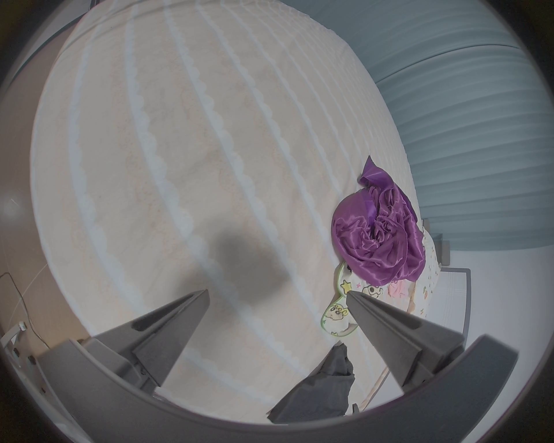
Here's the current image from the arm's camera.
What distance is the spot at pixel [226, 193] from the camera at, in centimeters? 14.9 cm
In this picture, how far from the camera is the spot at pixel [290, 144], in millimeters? 199 mm
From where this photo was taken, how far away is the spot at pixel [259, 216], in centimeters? 16.8 cm
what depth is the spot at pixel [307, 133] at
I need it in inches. 8.7 in
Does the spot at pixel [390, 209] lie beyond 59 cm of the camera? no
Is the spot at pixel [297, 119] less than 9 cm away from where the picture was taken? no
